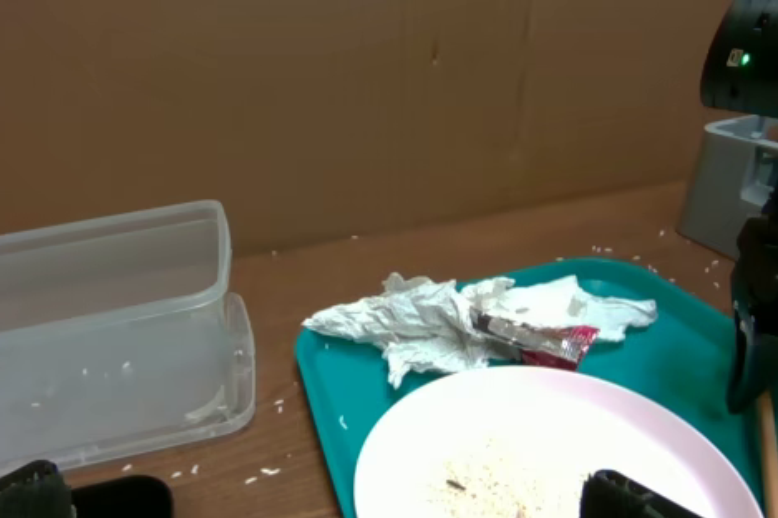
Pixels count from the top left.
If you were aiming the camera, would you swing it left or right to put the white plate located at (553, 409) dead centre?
right
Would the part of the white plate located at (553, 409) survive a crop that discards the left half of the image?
yes
